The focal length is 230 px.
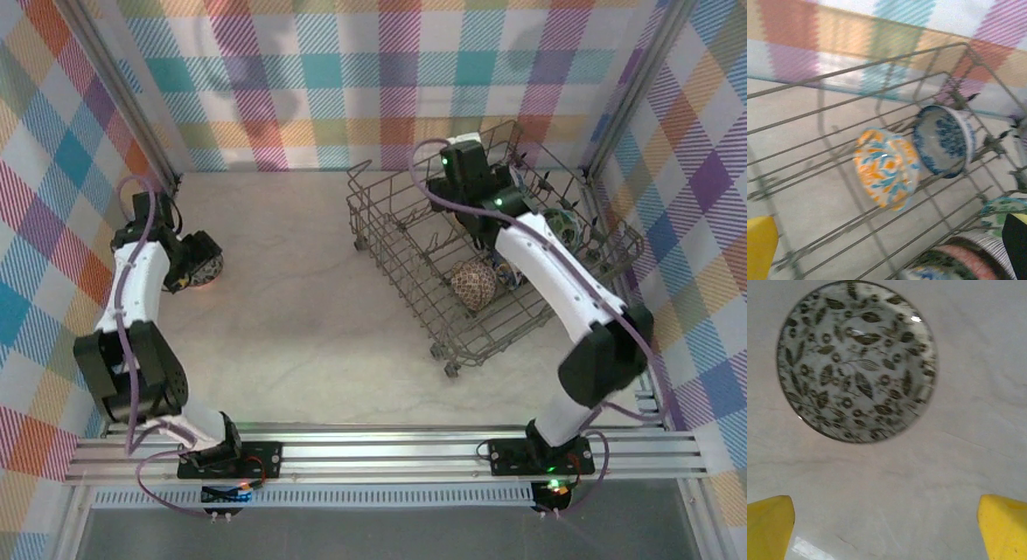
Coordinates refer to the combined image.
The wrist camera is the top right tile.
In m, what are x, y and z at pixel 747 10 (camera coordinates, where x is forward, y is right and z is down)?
(0.351, -0.216, -0.200)

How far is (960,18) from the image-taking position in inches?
14.44

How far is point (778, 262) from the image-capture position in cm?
29.9

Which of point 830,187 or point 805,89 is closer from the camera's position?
point 830,187

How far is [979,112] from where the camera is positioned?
571mm

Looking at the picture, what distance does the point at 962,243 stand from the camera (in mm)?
282

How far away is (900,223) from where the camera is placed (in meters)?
0.377

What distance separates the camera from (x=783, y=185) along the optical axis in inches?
14.24

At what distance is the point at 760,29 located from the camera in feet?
1.241

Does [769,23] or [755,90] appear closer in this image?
[769,23]

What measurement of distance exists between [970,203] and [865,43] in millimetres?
349

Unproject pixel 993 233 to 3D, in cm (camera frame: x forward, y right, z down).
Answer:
(29.7, 13.9, 12.2)

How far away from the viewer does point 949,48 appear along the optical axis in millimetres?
416

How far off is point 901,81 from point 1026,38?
23.7 centimetres

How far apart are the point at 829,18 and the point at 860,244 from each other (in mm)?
358

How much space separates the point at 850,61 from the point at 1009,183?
40.4cm

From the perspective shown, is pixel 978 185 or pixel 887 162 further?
pixel 978 185
